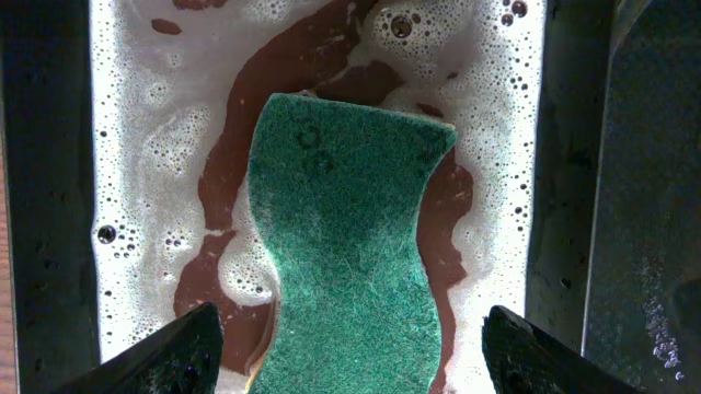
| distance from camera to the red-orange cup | Can't see any red-orange cup |
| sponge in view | True |
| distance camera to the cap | Cap not found |
